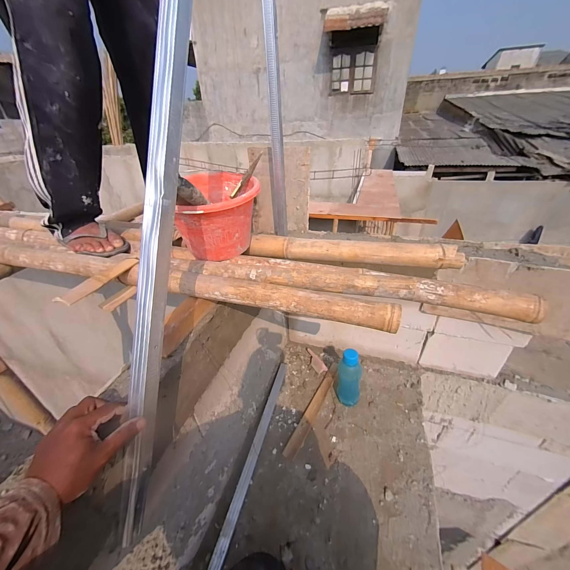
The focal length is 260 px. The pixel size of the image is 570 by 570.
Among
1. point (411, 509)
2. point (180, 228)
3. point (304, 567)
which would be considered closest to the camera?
point (180, 228)

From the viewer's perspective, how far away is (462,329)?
974 millimetres

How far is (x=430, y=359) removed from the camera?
1101mm

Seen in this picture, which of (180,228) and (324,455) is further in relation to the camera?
(324,455)

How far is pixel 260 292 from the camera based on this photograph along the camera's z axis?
0.53m

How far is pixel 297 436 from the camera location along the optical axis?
92.5 centimetres

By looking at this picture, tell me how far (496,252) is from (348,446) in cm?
82.0

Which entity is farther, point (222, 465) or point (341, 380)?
point (341, 380)

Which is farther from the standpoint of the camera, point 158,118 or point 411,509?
point 411,509

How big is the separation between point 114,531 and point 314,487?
579 mm

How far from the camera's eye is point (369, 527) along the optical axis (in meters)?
0.72

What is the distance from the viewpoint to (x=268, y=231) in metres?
1.11

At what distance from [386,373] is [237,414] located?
0.68m

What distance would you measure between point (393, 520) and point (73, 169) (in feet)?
4.05

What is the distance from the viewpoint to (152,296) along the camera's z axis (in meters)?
0.39

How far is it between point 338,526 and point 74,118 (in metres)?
1.19

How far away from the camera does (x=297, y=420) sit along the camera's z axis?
0.98 meters

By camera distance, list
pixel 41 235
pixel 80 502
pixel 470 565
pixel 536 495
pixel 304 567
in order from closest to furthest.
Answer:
pixel 80 502, pixel 304 567, pixel 41 235, pixel 536 495, pixel 470 565

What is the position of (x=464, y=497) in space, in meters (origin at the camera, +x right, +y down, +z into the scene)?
(1.017, 1.199, 1.465)

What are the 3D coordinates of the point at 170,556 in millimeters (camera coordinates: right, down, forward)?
(-246, 585, 558)

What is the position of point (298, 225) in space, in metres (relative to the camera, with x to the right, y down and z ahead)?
(0.053, -0.243, 1.051)

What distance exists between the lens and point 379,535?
70.6 centimetres

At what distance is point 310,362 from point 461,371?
62.8cm
